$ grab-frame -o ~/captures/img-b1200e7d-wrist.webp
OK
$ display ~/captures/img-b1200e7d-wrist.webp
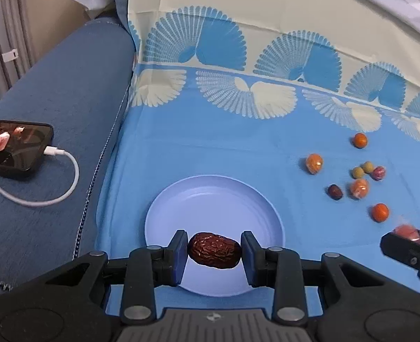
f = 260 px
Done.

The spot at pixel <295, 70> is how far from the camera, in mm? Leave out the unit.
675
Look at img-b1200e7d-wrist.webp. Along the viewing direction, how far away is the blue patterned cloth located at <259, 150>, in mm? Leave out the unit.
529
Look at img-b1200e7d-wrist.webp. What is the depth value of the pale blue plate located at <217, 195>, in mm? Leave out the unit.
426
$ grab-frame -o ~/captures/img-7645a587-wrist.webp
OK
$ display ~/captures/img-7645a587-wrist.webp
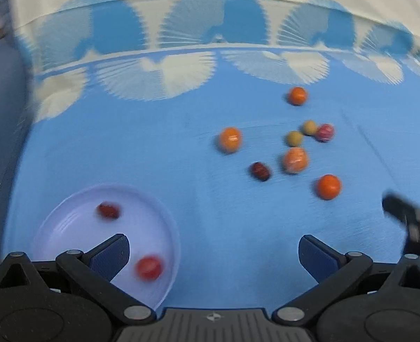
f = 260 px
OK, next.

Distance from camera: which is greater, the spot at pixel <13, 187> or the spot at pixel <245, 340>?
spot at pixel <13, 187>
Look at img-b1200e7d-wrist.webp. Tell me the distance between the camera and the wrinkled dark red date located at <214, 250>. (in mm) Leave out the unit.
131
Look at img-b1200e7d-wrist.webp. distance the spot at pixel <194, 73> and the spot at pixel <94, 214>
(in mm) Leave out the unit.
455
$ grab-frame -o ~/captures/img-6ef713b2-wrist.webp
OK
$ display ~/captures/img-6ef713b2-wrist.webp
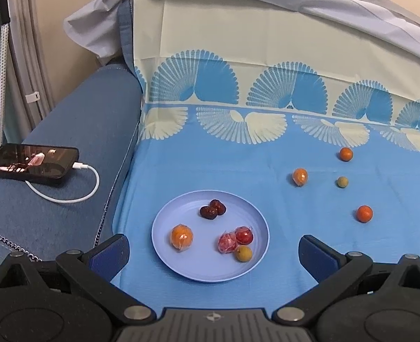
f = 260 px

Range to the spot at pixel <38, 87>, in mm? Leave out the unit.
853
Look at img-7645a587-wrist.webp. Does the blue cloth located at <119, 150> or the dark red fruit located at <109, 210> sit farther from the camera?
blue cloth
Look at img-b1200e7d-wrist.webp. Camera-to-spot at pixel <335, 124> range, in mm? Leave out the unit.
625
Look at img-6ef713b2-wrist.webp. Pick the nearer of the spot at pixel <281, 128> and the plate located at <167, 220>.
plate located at <167, 220>
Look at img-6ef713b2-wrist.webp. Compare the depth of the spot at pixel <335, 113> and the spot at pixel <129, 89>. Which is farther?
spot at pixel <335, 113>
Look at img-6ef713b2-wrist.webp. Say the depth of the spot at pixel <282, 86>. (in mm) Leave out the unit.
770
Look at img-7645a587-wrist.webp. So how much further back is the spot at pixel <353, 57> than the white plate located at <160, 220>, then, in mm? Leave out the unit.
313
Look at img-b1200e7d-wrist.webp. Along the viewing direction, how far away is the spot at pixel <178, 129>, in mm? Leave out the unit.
545
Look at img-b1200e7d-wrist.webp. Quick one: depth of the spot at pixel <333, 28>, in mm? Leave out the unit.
599
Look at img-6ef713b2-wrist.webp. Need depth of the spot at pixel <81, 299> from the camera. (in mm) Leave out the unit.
61
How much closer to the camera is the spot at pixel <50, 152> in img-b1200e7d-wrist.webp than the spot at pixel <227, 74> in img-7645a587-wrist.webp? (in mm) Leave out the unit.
312
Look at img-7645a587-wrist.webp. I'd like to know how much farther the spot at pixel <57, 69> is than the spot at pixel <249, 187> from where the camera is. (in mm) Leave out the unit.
126
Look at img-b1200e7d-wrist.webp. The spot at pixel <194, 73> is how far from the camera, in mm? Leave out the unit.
653
